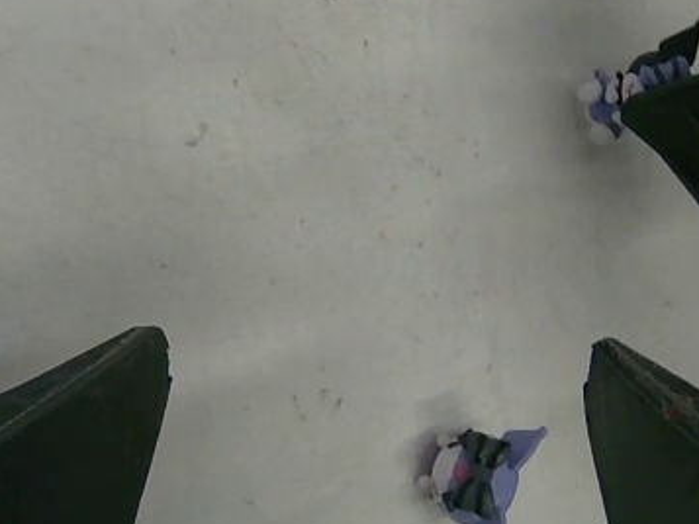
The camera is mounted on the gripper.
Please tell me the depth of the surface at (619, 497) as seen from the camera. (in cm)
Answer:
Roughly 12.1 cm.
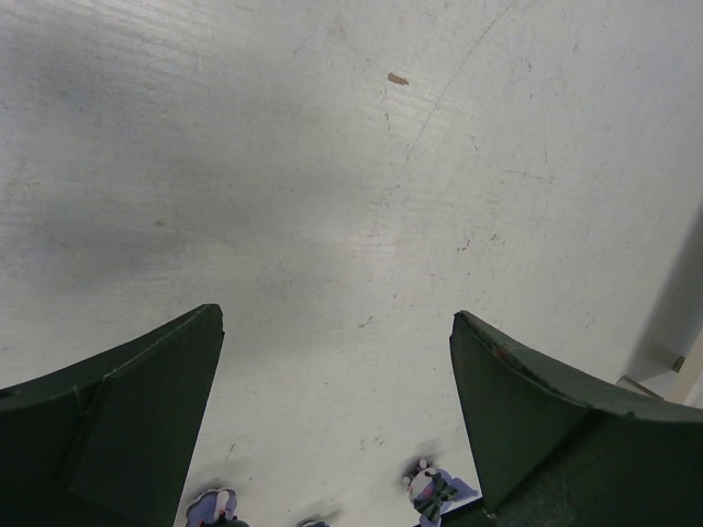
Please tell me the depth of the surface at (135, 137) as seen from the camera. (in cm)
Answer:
Roughly 15.6 cm.
